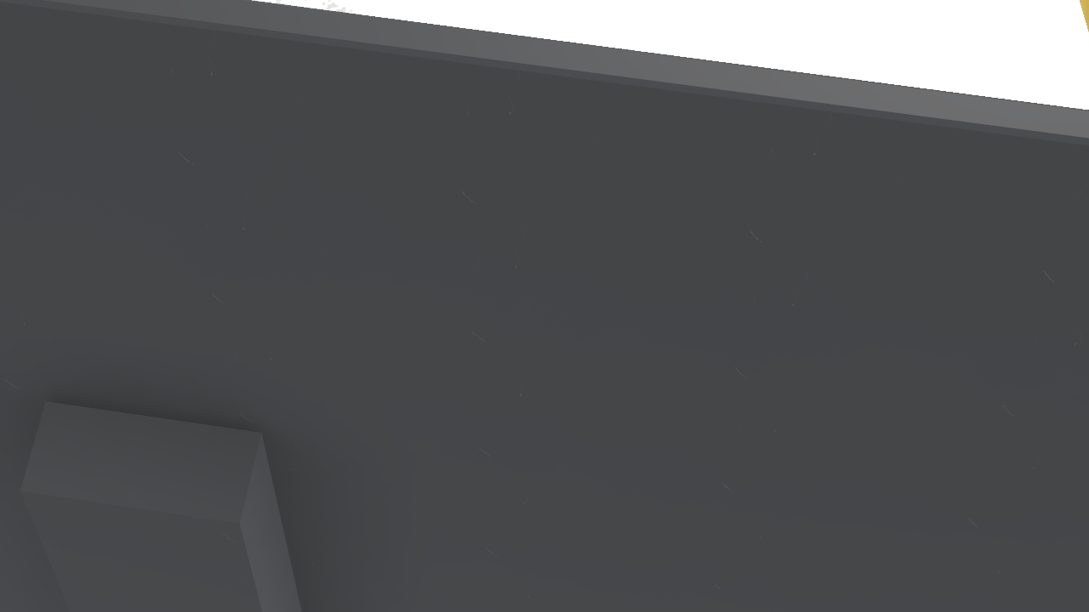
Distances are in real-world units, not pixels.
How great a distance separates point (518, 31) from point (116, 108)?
528mm

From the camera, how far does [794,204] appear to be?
0.546 m

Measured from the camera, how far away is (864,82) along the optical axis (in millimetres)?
517

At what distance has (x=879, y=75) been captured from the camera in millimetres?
1063

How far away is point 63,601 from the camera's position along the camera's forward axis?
80.4 centimetres

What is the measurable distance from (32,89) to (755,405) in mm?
180

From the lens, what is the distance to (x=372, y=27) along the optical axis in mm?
524

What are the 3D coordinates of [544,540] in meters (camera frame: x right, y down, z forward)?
(0.000, 0.061, 0.708)

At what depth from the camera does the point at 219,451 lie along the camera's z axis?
67.4 cm

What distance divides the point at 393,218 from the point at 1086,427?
161mm

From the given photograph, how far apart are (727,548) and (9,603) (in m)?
0.238

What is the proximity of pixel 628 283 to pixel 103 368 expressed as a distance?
0.149 m

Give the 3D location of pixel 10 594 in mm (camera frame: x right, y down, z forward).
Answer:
(-157, 85, 806)

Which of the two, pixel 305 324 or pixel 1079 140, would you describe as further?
pixel 305 324

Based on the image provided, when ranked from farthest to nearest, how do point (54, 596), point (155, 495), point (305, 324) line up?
point (54, 596), point (155, 495), point (305, 324)

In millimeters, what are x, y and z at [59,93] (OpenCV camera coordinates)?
(-99, -43, 555)

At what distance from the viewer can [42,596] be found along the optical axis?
80.3 cm

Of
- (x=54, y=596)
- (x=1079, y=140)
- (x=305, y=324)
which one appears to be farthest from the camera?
(x=54, y=596)

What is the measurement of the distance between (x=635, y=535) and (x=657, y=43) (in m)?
0.408

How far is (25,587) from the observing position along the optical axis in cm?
79.9

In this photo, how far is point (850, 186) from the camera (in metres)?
0.537

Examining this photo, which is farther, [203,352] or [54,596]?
[54,596]
